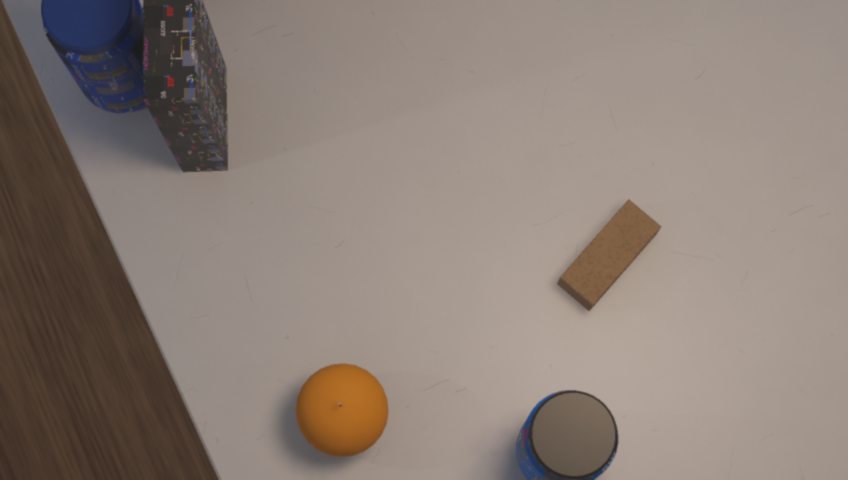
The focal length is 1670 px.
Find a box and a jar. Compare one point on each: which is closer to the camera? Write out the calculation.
Box: at (608, 255), depth ~ 126.7 cm
Jar: at (567, 438), depth ~ 114.2 cm
Depths: 114.2 < 126.7
Closer to the camera: jar
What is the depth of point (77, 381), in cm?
192.7
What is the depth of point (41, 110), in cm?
199.6
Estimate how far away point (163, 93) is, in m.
1.123
